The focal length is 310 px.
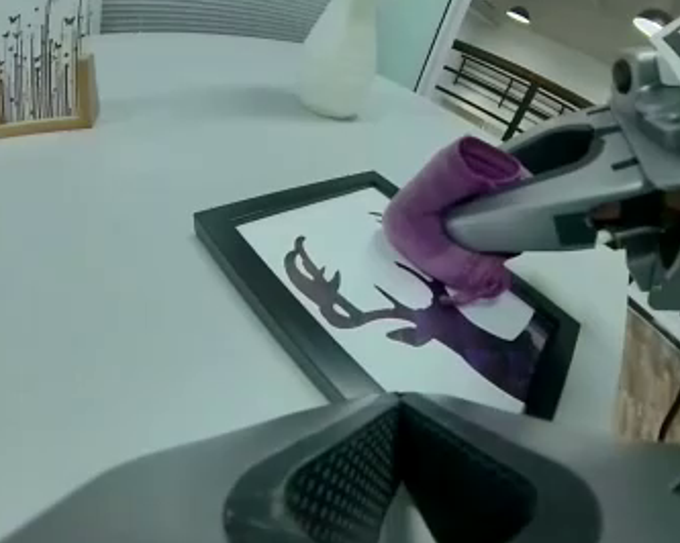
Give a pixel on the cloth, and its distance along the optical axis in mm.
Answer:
(425, 209), 156 mm

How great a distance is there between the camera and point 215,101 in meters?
0.329

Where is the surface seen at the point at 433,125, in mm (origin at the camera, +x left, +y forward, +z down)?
(-158, 480, -255)

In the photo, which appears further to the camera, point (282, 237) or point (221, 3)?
point (221, 3)

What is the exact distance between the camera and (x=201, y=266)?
0.160 meters

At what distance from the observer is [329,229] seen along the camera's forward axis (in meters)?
0.192

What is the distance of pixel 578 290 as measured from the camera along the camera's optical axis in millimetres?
218

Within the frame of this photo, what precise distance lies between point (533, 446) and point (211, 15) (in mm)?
1510

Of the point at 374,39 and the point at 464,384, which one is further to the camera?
the point at 374,39

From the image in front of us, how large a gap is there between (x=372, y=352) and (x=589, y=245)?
11.2cm

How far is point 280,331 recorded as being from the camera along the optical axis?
0.439ft

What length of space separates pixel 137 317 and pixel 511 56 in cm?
448.4

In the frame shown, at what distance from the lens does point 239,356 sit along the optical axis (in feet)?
0.429

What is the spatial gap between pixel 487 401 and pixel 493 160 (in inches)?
4.76

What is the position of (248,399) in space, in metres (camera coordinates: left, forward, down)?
(0.037, 0.119, 0.050)

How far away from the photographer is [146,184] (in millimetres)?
196

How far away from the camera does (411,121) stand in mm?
457

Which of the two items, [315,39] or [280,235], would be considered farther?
[315,39]
